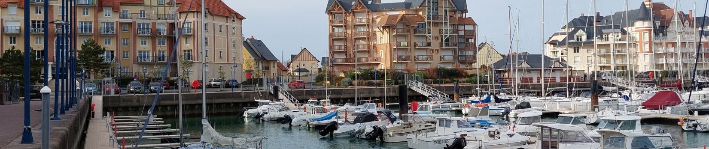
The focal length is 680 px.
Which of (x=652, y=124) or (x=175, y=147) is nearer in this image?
(x=175, y=147)

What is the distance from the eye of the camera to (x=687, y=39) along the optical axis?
77200 millimetres

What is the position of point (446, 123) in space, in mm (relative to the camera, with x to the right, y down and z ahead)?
(4220, 2237, 31053)

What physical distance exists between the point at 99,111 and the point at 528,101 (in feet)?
109

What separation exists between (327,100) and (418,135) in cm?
2886

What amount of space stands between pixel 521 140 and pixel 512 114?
21751mm

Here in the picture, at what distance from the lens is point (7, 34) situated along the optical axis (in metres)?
78.0

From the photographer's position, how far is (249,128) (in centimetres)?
4639

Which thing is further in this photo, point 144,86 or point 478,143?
point 144,86

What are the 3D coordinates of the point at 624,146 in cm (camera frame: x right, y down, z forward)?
(834, 223, 2079)

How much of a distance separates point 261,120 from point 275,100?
333 inches

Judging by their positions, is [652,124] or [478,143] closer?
[478,143]

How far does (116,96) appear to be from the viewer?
57.8 m

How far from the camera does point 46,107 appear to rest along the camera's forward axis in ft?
48.9

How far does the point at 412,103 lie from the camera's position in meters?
50.5

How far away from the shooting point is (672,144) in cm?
2533

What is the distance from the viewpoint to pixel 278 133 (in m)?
42.7

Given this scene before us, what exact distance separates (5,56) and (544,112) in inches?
1981

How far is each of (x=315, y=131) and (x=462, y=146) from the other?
17041 millimetres

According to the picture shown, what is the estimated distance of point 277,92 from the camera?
61473 mm

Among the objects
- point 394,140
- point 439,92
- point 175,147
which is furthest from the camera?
point 439,92

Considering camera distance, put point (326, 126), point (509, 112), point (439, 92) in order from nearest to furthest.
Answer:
point (326, 126), point (509, 112), point (439, 92)

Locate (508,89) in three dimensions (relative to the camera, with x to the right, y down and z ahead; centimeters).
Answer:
(1793, 178, 7871)
